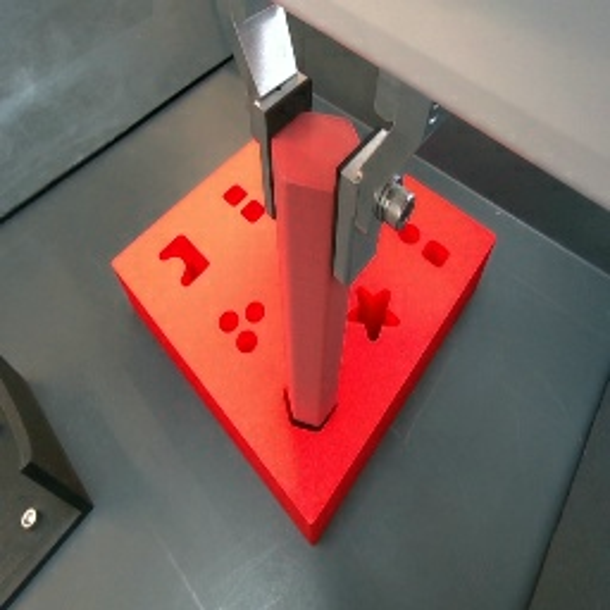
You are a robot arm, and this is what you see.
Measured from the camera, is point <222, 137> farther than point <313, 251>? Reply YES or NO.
YES
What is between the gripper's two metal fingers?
A red hexagonal peg
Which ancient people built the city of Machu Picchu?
The Inca built Machu Picchu.
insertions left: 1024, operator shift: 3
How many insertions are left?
1024 insertions
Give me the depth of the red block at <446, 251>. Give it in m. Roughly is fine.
Around 0.30 metres
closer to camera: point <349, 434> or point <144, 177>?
Point <349, 434>
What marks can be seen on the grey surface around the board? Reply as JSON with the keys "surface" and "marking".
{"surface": "dark grey", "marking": "faint light scratches"}
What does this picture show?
A metal gripper holds a tall red hexagonal peg at a matching hole in a red board with variously shaped holes, on a dark grey surface.
